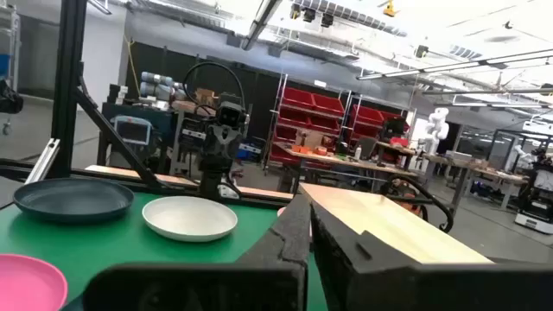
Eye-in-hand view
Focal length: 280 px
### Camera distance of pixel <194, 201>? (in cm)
65.3 cm

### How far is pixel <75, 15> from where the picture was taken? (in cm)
59.6 cm

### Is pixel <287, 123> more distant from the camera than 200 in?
nope

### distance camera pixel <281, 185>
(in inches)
125.2 in

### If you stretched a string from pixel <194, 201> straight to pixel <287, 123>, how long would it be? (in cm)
322.0 cm

